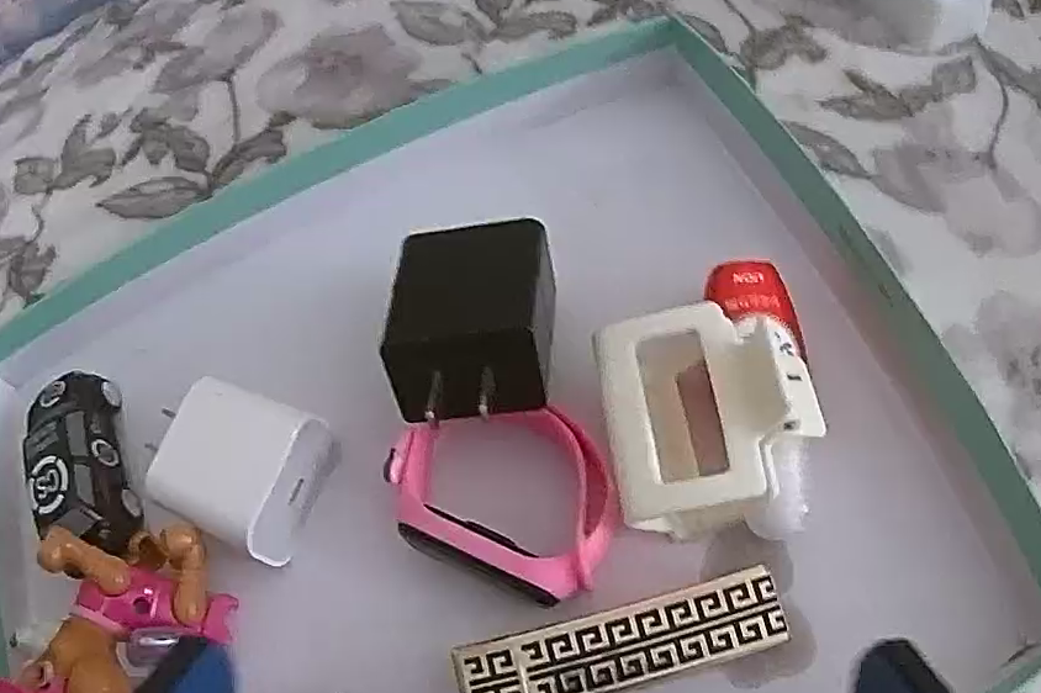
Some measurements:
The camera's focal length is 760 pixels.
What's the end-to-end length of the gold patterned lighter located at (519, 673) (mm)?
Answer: 79 mm
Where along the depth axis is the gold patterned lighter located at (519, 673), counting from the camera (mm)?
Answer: 172 mm
